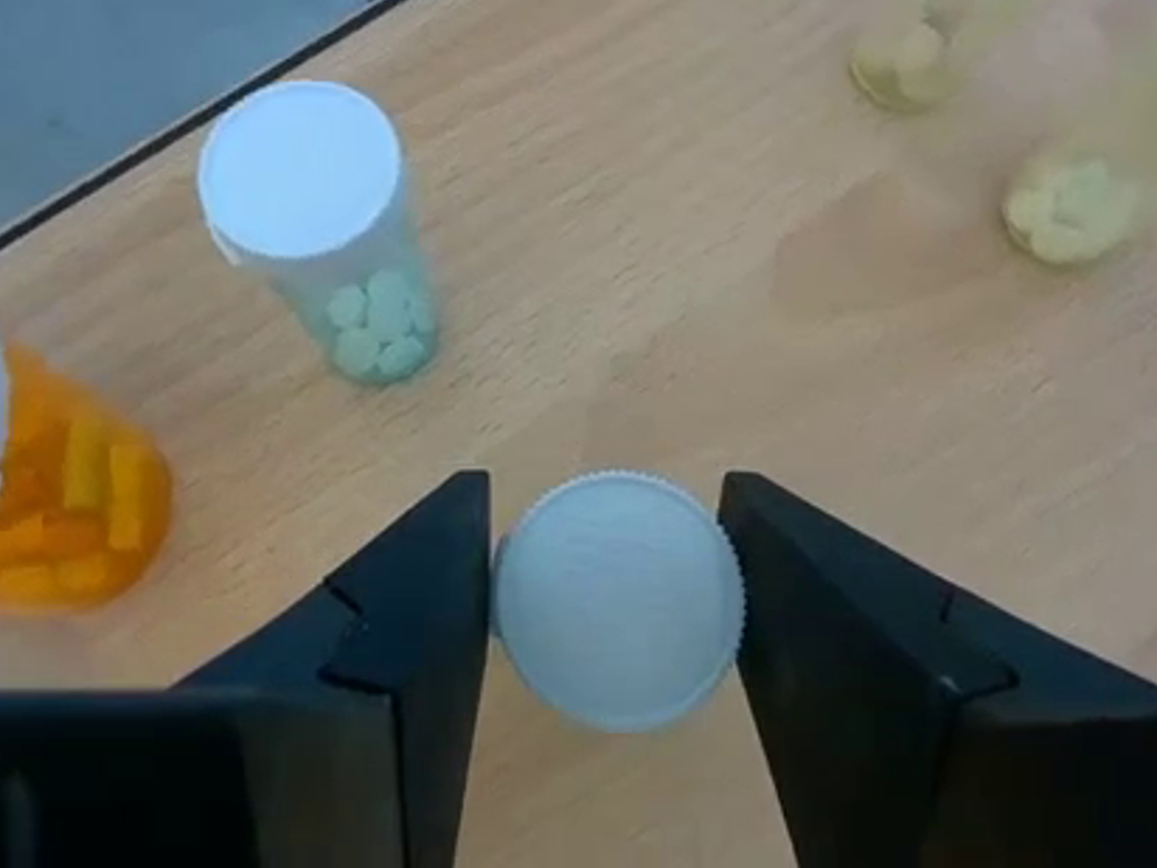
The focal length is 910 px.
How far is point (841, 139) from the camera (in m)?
0.185
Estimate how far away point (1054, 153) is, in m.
0.161
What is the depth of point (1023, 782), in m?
0.051
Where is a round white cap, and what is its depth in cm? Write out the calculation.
Pixel: (616, 563)
Endpoints: (530, 511), (711, 692)
Size in the image = √((711 - 530)² + (692 - 511)²) = 256 px
Physical size ≈ 2.6 cm
Depth = focal length · physical size / size in the image = 910 · 2.6 / 256 = 9.2 cm
